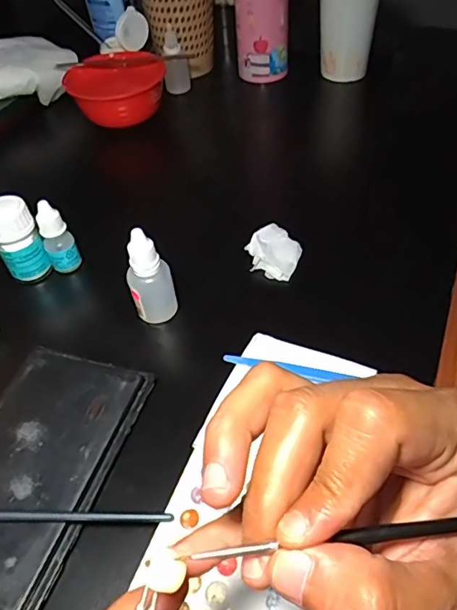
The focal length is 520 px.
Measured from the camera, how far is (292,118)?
0.71 meters

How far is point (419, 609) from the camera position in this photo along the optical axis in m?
0.14

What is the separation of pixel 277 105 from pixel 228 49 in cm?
9.7

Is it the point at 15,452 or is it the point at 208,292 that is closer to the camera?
the point at 15,452

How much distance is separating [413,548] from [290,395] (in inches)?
2.39

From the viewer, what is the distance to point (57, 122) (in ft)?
2.10

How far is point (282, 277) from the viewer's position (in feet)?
1.32

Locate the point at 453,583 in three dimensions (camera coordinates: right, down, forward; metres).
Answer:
(0.068, 0.083, 0.154)

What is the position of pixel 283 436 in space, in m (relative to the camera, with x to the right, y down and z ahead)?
(0.018, 0.042, 0.165)

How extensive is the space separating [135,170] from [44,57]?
17.3cm

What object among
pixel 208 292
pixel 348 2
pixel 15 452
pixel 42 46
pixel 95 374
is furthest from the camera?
pixel 208 292

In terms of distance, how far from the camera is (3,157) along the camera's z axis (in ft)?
2.13

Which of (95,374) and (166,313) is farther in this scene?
(166,313)

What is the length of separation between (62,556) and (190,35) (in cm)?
55.5

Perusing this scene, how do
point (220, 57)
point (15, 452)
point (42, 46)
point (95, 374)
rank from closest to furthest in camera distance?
point (15, 452) < point (95, 374) < point (42, 46) < point (220, 57)

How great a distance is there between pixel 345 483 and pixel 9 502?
218 millimetres

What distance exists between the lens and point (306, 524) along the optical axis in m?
0.15

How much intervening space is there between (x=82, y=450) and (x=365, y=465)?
0.21 metres

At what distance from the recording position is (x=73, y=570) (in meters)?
0.28

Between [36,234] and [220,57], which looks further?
[220,57]

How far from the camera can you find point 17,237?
39.5 centimetres

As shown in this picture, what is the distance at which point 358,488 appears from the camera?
0.15 m

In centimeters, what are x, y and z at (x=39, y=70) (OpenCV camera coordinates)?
(-20.5, -25.5, 56.7)
